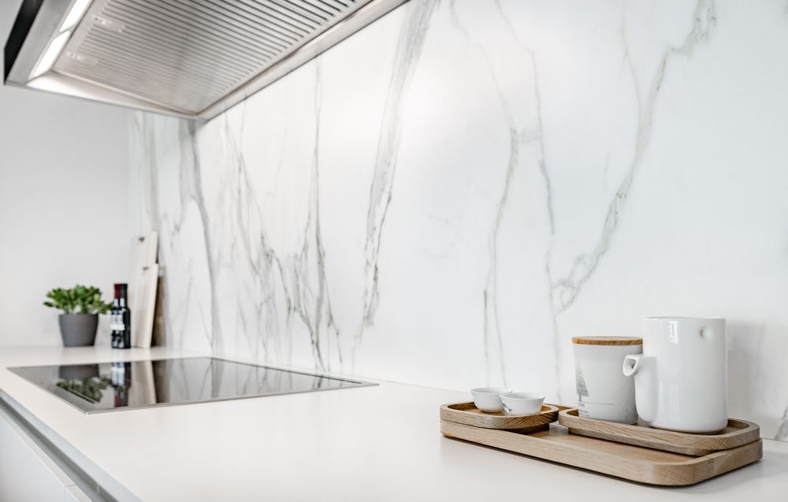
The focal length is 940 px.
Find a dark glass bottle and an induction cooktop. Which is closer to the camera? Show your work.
Dark glass bottle: at (120, 319), depth ≈ 314.7 cm
Induction cooktop: at (172, 382), depth ≈ 197.5 cm
Compare the depths: 197.5 < 314.7
Closer to the camera: induction cooktop
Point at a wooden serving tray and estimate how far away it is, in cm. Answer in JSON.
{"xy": [608, 453], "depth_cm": 117.2}
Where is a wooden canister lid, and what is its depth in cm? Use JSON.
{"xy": [607, 340], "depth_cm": 129.5}
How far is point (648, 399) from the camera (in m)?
1.24
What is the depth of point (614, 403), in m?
1.29
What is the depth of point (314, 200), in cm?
220.1
